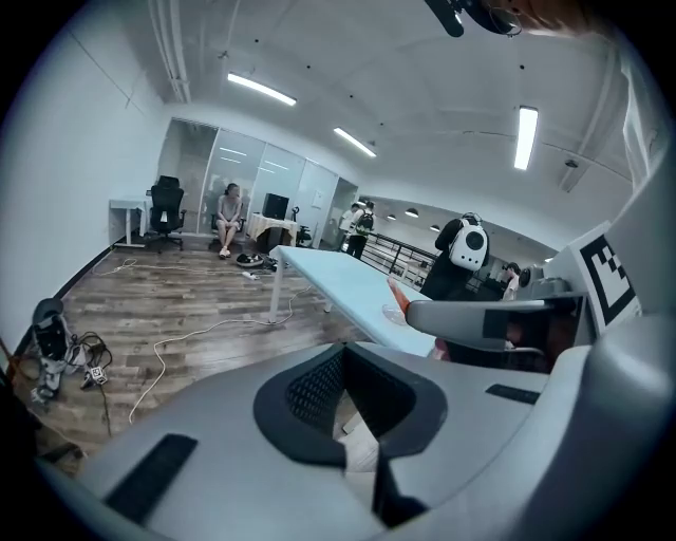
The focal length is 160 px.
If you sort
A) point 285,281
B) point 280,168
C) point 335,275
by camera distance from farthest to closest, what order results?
point 280,168 > point 285,281 > point 335,275

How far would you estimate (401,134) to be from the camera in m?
3.055

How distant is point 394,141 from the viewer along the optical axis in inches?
133.78

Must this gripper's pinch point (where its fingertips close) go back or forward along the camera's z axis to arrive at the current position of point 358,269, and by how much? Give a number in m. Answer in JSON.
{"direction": "forward", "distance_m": 1.165}

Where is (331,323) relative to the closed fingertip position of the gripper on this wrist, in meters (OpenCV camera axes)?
(-0.089, 0.584, 1.616)

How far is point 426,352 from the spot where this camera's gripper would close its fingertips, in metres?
0.566

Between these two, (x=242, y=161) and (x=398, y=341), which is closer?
(x=398, y=341)

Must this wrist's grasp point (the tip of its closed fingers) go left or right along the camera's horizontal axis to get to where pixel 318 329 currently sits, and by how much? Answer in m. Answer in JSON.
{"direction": "left", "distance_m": 0.214}

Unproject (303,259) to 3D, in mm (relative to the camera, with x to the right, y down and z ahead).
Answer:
(-247, -55, 1120)

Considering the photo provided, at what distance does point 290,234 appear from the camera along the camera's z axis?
3.221m

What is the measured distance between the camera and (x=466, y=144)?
231.8 cm

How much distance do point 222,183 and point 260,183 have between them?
2.783 feet

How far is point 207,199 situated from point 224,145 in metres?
1.204

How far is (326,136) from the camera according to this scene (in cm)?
356.5

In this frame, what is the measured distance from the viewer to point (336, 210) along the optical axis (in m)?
5.097

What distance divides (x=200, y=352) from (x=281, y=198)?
2.904 m

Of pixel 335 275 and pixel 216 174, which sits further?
pixel 216 174

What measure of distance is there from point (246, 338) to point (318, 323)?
29.44 inches

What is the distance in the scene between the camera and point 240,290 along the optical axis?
5.697 ft

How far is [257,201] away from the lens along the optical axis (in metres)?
3.338

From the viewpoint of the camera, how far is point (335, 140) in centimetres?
372.6

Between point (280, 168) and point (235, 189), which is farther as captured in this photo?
point (280, 168)

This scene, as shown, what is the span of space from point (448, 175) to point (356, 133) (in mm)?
2670

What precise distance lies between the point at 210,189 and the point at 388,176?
4.505m

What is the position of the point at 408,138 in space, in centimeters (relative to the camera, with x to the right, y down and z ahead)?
(172.1, -316.4, 311.6)

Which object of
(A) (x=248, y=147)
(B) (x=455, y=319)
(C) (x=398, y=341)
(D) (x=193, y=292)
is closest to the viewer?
(B) (x=455, y=319)

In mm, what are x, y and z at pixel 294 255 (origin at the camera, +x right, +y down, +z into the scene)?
(-327, -89, 1155)
